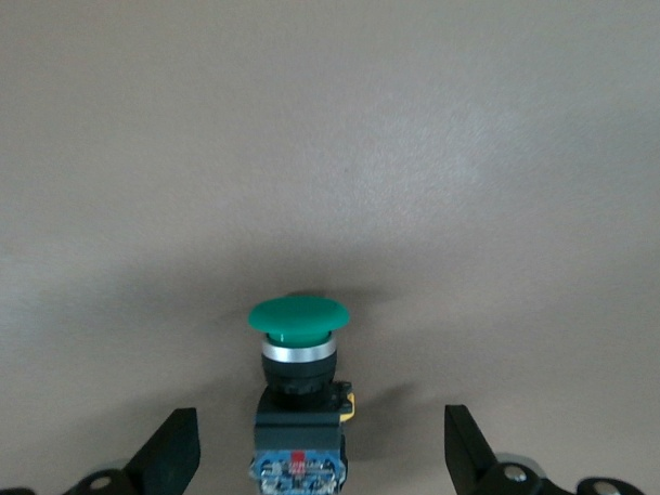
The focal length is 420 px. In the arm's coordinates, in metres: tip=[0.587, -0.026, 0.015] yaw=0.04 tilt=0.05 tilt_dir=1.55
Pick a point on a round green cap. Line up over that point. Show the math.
Round green cap: pixel (297, 322)
Going straight down, the gripper lands at: (321, 414)
Error right in the image ≈ -0.009 m
Error up in the image ≈ 0.037 m
Image right, in the arm's axes = (cos(yaw), sin(yaw)) = (cos(0.04), sin(0.04)) = (0.999, 0.040)
Image up, in the arm's axes = (-sin(yaw), cos(yaw)) = (-0.040, 0.999)
Move = error right × image right + error up × image up = -0.009 × (0.999, 0.040) + 0.037 × (-0.040, 0.999) = (-0.010, 0.037) m
Goal = tip + move = (0.587, -0.026) + (-0.010, 0.037) = (0.577, 0.011) m
Distance to move = √((-0.010)² + 0.037²) = 0.038 m
Lined up already (within 0.02 m)? 0.038 ≥ 0.02, so no
